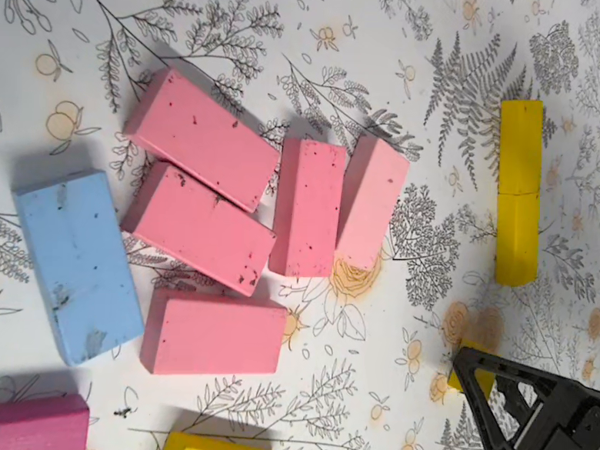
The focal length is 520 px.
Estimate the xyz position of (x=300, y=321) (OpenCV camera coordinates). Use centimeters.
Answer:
(0.0, 4.4, 26.6)

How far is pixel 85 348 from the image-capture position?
0.612 ft

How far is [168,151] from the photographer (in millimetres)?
195

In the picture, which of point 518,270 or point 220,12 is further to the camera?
point 518,270

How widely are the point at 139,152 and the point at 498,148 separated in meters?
0.25

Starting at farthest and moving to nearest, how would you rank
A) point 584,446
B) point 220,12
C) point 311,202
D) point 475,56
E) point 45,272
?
point 475,56 > point 584,446 > point 311,202 > point 220,12 > point 45,272

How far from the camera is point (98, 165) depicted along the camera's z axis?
0.637 ft

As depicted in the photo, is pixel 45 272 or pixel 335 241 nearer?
pixel 45 272

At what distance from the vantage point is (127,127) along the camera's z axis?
197 millimetres

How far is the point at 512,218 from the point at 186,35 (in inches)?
9.88

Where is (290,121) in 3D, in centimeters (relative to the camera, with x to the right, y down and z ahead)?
(-0.4, -4.7, 24.5)

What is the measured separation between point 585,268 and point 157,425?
1.273ft

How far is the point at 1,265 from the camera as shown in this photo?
17.9 cm

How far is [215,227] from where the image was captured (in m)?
0.21

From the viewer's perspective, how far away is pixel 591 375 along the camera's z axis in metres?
0.49

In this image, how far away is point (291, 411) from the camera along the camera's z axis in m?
0.27

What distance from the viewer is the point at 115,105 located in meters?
0.20

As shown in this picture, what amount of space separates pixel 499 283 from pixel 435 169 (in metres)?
0.10

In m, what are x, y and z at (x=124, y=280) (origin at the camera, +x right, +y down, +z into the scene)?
(-0.064, 0.018, 0.191)

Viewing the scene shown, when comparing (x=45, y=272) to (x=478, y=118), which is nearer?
(x=45, y=272)

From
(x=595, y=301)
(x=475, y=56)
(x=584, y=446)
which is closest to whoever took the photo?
(x=584, y=446)

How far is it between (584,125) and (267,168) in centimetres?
32.8

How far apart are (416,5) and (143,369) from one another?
0.23 meters
